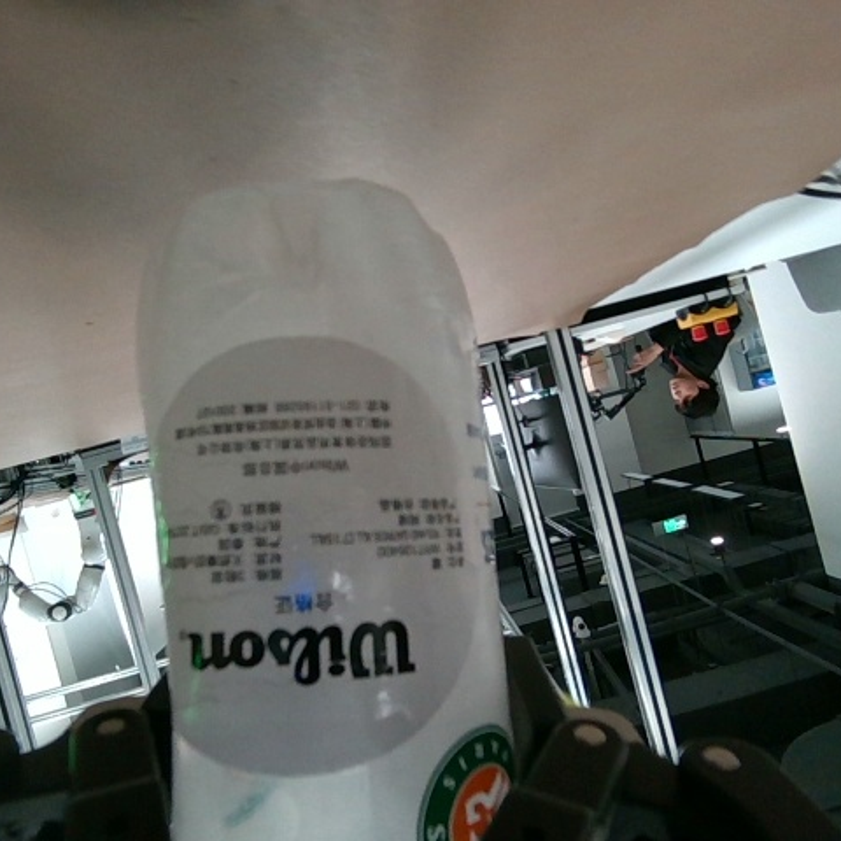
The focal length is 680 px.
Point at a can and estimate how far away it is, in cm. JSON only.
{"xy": [321, 577], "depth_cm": 10.8}
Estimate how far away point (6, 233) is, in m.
0.252
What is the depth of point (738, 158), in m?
0.434
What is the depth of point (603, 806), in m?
0.091
